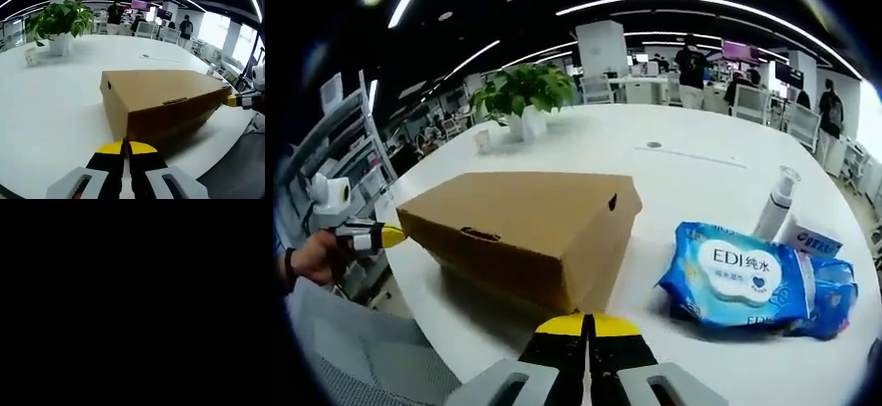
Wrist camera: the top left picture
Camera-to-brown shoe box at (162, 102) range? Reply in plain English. I'd estimate 0.12 m.
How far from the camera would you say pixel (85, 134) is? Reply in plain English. 0.21 m.
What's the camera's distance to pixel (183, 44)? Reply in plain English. That's 3.11 m.
